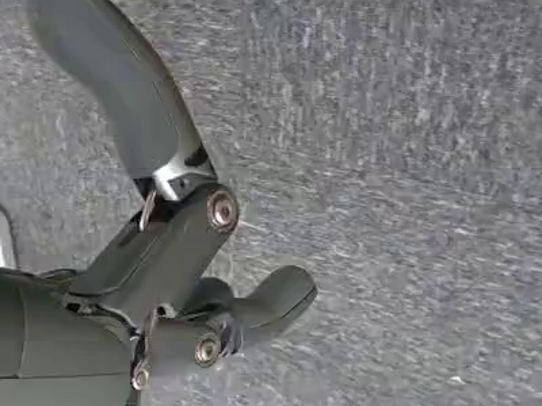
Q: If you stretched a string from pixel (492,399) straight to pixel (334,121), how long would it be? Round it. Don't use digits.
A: Fifteen inches.
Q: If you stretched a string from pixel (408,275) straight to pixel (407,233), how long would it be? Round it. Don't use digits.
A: Two inches.
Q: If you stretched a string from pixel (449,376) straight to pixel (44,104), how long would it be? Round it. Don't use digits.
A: Twenty-nine inches.
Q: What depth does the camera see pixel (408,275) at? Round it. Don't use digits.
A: Twenty-nine inches.
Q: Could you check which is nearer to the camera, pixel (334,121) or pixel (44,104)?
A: Pixel (334,121).
